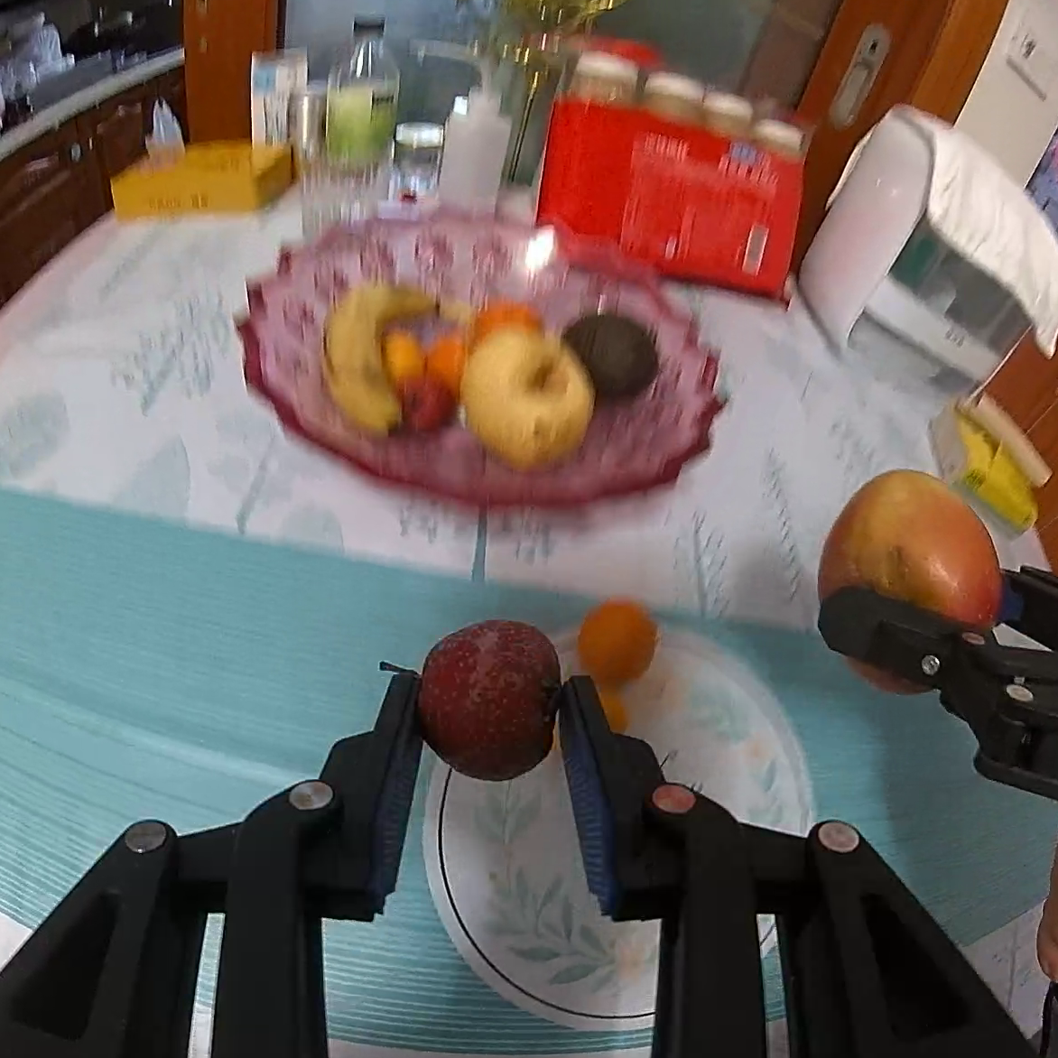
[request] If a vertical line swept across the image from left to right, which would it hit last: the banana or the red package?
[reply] the red package
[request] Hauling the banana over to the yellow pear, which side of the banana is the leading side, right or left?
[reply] right
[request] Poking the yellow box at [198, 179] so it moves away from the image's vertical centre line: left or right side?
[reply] right
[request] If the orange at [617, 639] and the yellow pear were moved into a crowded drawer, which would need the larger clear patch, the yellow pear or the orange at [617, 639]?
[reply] the yellow pear
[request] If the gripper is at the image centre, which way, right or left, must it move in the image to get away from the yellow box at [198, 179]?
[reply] right
